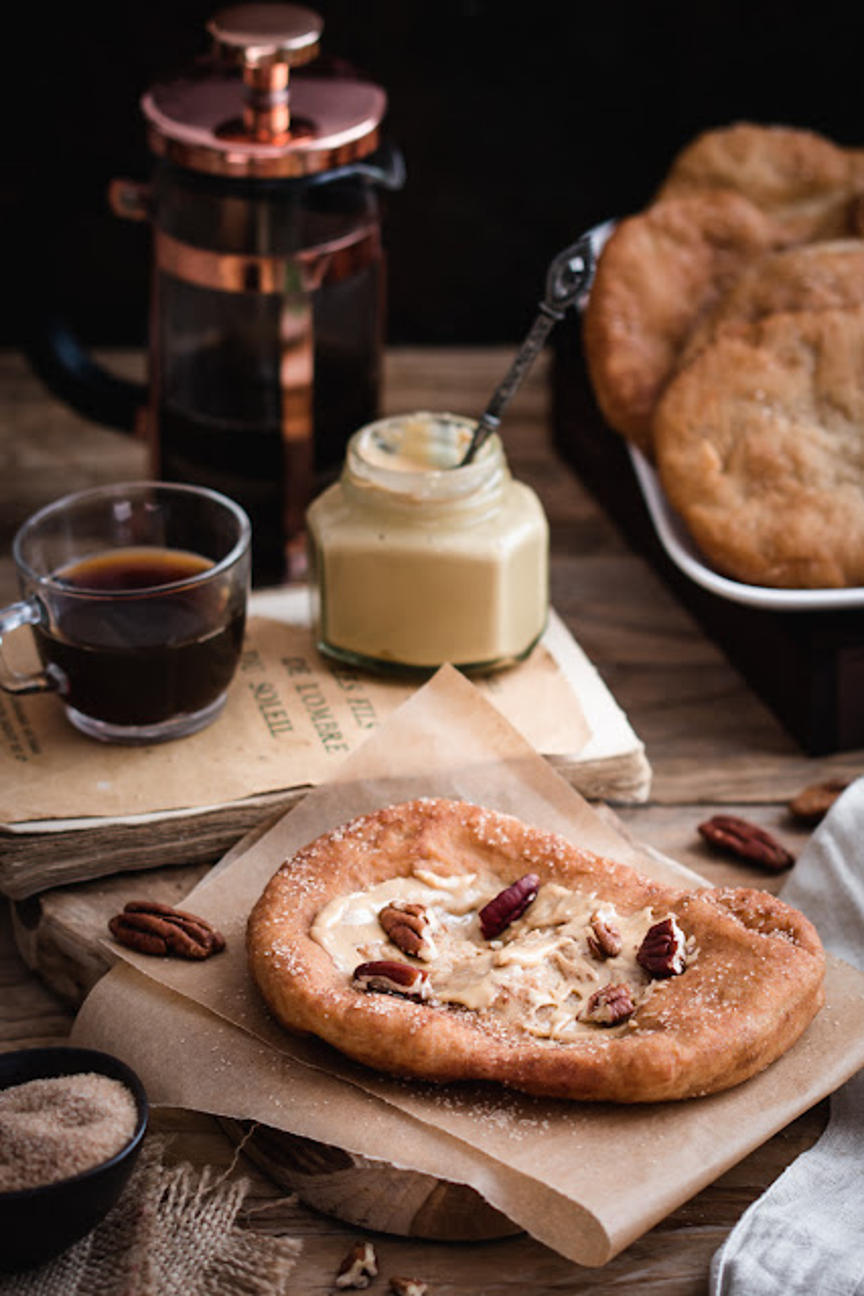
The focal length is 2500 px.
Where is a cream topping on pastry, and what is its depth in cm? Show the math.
Location: (508, 962)
Edges: (317, 917), (662, 982)
Apparent span = √((662 − 317)² + (982 − 917)²) = 351 px
True span ≈ 10.1 cm
Distance = focal length × true span ÷ apparent span = 2500 × 10.1 ÷ 351 = 71.9 cm
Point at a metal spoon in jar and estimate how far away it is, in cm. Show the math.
Location: (544, 321)
Edges: (459, 467), (607, 222)
Apparent span = √((607 − 459)² + (467 − 222)²) = 286 px
True span ≈ 9.5 cm
Distance = focal length × true span ÷ apparent span = 2500 × 9.5 ÷ 286 = 83.0 cm
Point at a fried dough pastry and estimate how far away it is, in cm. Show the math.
Location: (528, 962)
Edges: (252, 917), (816, 1006)
Apparent span = √((816 − 252)² + (1006 − 917)²) = 571 px
True span ≈ 16.2 cm
Distance = focal length × true span ÷ apparent span = 2500 × 16.2 ÷ 571 = 70.9 cm
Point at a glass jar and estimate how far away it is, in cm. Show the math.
Location: (426, 552)
Edges: (394, 418), (457, 666)
Apparent span = √((457 − 394)² + (666 − 418)²) = 256 px
True span ≈ 8.7 cm
Distance = focal length × true span ÷ apparent span = 2500 × 8.7 ÷ 256 = 85.0 cm
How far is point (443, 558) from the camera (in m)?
0.84
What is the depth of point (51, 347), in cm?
97.2
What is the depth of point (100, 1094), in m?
0.67
